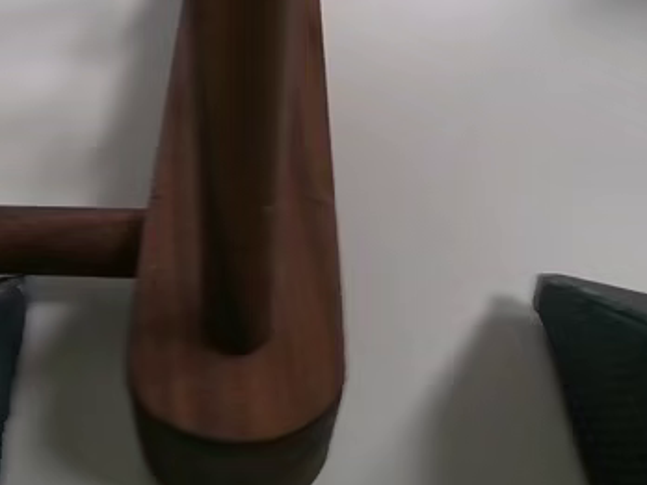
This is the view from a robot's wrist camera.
The scene depth at the point at 382,439 is 9.3 cm.
The image puts the point at 164,368 at a depth of 7.6 cm.
The camera is separated from the point at 266,84 by 5.4 cm.
The z-distance from the camera to the point at 575,420 is 9.5 cm.
